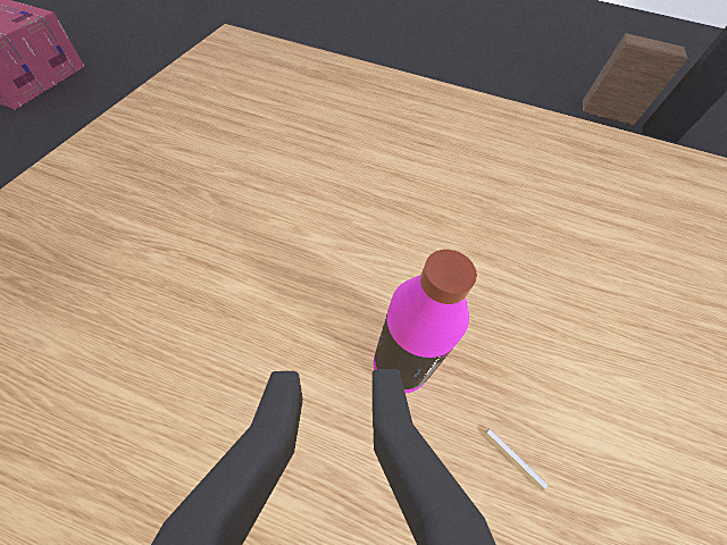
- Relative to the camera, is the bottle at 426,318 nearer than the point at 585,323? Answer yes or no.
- yes
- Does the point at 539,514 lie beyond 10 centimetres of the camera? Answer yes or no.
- yes
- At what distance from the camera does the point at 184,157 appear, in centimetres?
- 47.3 centimetres
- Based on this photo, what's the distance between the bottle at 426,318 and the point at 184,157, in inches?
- 16.6 inches
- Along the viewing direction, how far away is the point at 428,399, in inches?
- 12.8 inches
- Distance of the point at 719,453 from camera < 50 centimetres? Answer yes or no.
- yes
